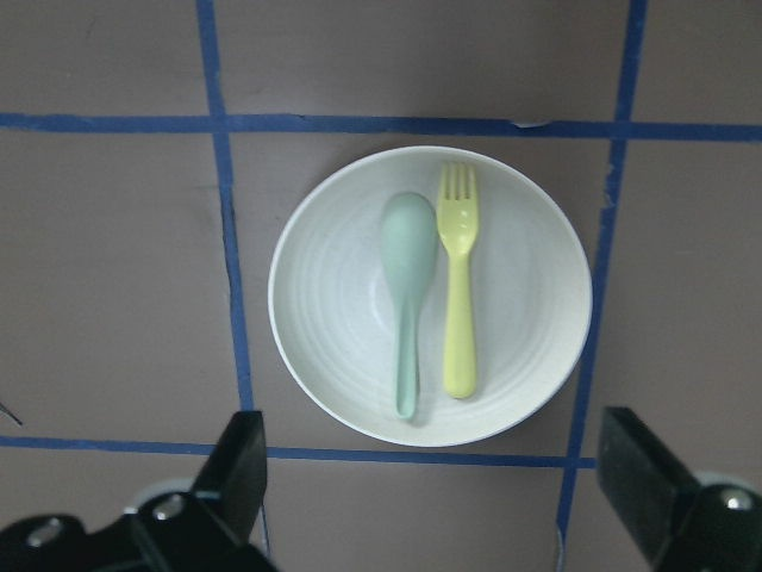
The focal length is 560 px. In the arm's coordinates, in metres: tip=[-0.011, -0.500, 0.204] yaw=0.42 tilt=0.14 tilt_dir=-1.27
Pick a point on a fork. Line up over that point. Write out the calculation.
Fork: pixel (458, 196)
Going straight down, the gripper lands at: (421, 239)
Error right in the picture ≈ 0.023 m
Error up in the picture ≈ 0.026 m
Picture right, in the arm's axes = (cos(yaw), sin(yaw)) = (cos(0.42), sin(0.42)) = (0.913, 0.408)
Picture up, in the arm's axes = (-sin(yaw), cos(yaw)) = (-0.408, 0.913)
Move = error right × picture right + error up × picture up = 0.023 × (0.913, 0.408) + 0.026 × (-0.408, 0.913) = (0.010, 0.033) m
Target = tip + move = (-0.011, -0.500) + (0.010, 0.033) = (-0.001, -0.467) m
Length of the move = √(0.010² + 0.033²) = 0.034 m
Lined up before moving (within 0.02 m)? 0.034 ≥ 0.02, so no
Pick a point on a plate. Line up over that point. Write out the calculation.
Plate: pixel (329, 303)
Going straight down, the gripper lands at: (421, 239)
Error right in the picture ≈ -0.060 m
Error up in the picture ≈ -0.043 m
Picture right, in the arm's axes = (cos(yaw), sin(yaw)) = (cos(0.42), sin(0.42)) = (0.913, 0.408)
Picture up, in the arm's axes = (-sin(yaw), cos(yaw)) = (-0.408, 0.913)
Move = error right × picture right + error up × picture up = -0.060 × (0.913, 0.408) + (-0.043) × (-0.408, 0.913) = (-0.037, -0.064) m
Target = tip + move = (-0.011, -0.500) + (-0.037, -0.064) = (-0.048, -0.564) m
Length of the move = √((-0.037)² + (-0.064)²) = 0.074 m
Lined up before moving (within 0.02 m)? 0.074 ≥ 0.02, so no
